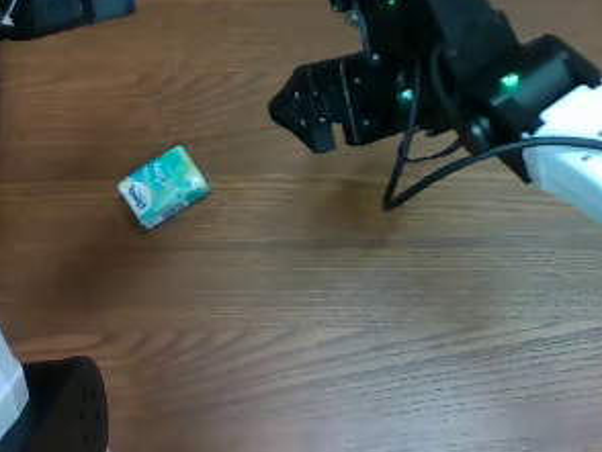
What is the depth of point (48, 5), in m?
0.52
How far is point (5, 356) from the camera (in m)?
0.43
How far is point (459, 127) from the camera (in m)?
0.60
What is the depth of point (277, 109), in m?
0.76
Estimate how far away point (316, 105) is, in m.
0.70
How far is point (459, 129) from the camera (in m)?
0.60
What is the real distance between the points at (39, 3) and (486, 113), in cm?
26.6
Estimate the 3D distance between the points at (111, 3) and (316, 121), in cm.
19.4
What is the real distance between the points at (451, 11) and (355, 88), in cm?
12.4
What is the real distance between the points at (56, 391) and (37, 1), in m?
0.22
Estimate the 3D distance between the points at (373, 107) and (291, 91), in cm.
6.7
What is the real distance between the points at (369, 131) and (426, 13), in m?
0.12
